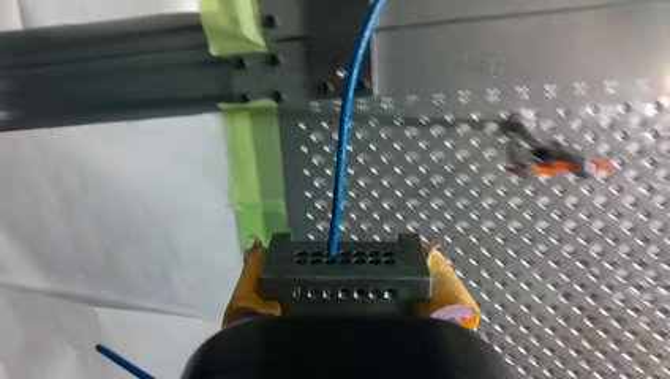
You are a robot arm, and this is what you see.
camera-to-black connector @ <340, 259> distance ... 12.1 cm.
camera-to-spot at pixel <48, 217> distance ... 50.4 cm.
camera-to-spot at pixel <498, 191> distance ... 37.6 cm.
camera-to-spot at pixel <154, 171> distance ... 44.9 cm.
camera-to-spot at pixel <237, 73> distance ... 40.3 cm.
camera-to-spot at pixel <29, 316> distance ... 55.2 cm.
